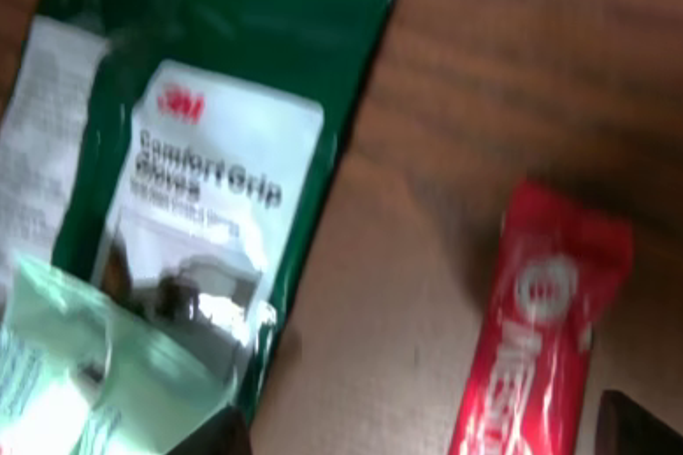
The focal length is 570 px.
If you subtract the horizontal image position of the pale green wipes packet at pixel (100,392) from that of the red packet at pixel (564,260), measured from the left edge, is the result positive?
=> yes
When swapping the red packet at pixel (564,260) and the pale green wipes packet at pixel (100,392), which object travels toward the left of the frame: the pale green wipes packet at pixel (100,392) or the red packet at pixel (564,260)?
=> the red packet
